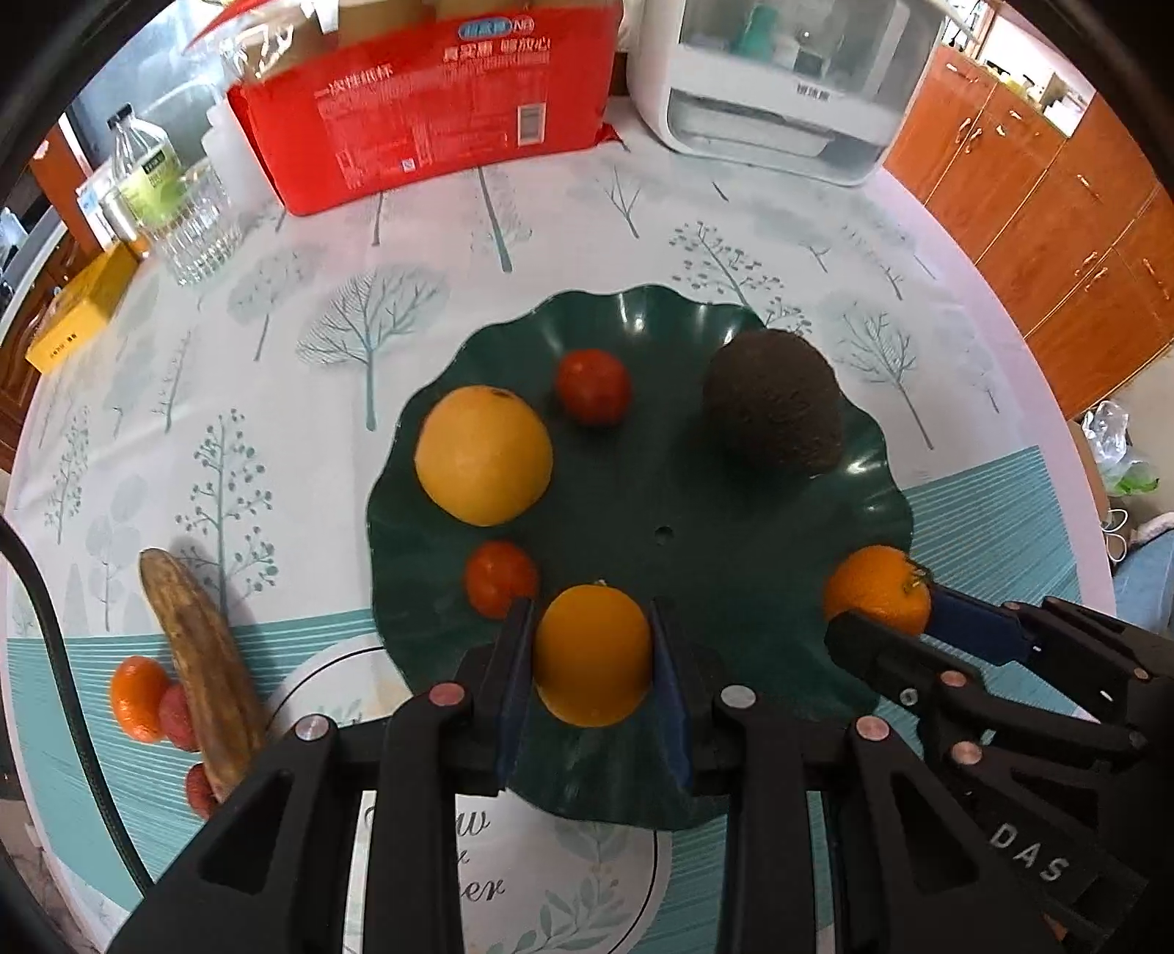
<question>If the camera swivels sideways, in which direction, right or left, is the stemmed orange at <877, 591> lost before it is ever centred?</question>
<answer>Left</answer>
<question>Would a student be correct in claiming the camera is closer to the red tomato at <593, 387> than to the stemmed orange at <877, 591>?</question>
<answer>No</answer>
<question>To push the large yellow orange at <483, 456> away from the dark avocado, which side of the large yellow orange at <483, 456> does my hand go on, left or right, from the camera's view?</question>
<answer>Right</answer>
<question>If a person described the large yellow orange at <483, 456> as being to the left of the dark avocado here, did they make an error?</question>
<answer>No</answer>
